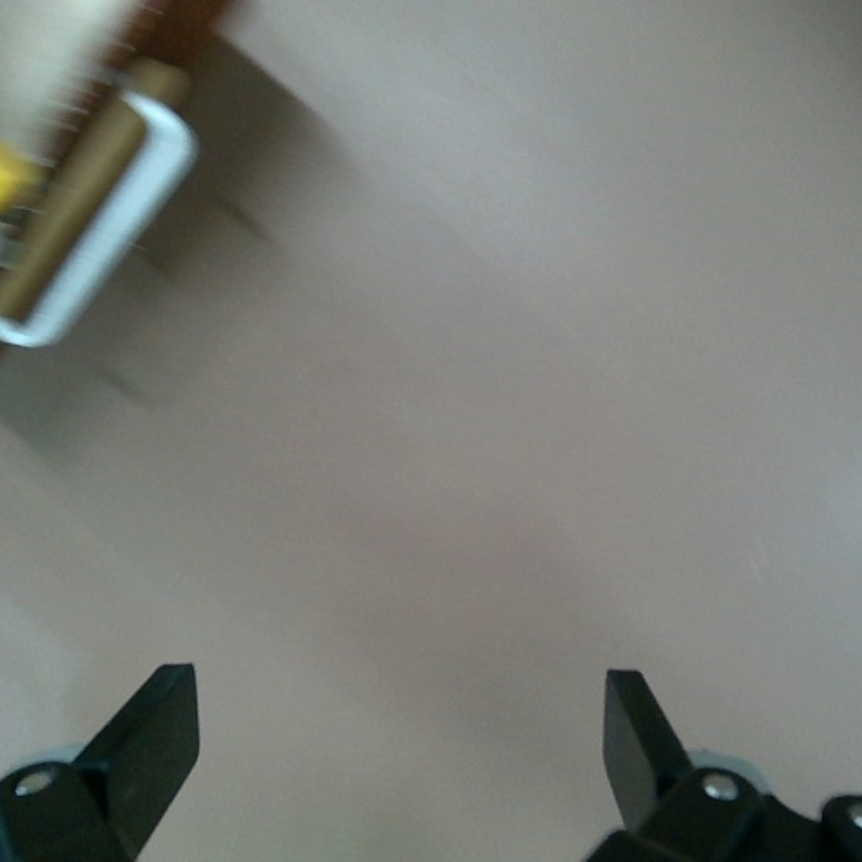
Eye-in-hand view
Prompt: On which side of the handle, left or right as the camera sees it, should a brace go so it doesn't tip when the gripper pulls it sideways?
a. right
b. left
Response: a

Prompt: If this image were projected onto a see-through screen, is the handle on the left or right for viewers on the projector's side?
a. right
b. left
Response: b

